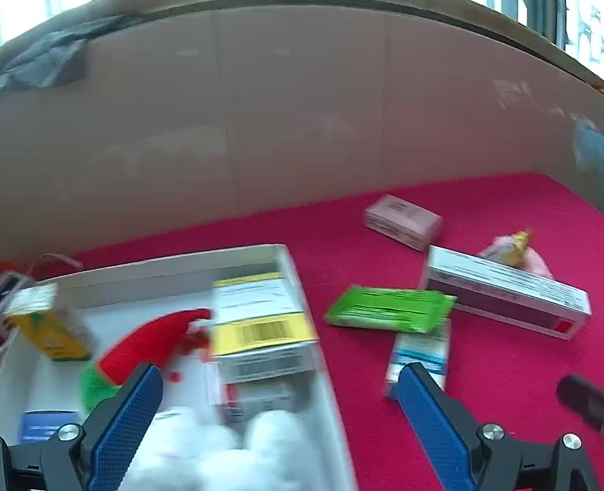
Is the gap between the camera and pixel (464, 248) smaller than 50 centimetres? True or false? True.
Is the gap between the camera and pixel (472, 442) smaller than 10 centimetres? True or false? True.
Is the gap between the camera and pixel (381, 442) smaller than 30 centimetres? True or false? True.
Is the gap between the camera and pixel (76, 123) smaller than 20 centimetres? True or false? False.
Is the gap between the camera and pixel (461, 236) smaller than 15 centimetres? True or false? False.
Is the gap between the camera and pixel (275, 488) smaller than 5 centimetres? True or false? False.
